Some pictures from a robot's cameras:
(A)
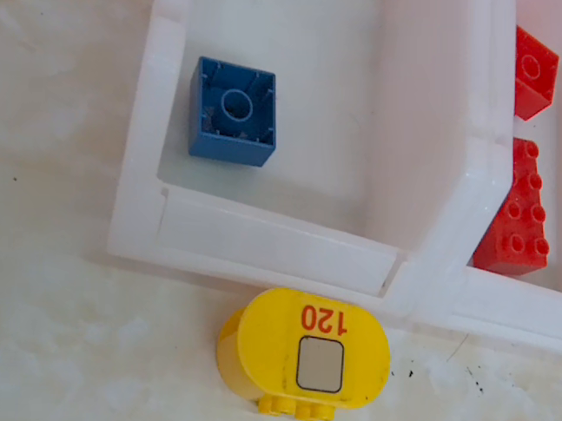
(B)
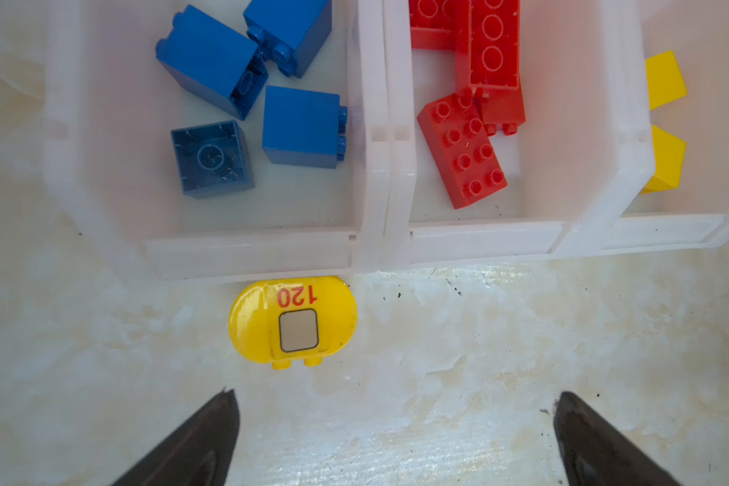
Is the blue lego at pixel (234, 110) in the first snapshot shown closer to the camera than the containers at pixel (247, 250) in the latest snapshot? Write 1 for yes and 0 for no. 0
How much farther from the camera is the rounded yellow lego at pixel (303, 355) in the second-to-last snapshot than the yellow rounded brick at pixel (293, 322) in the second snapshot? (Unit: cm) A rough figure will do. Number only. 5
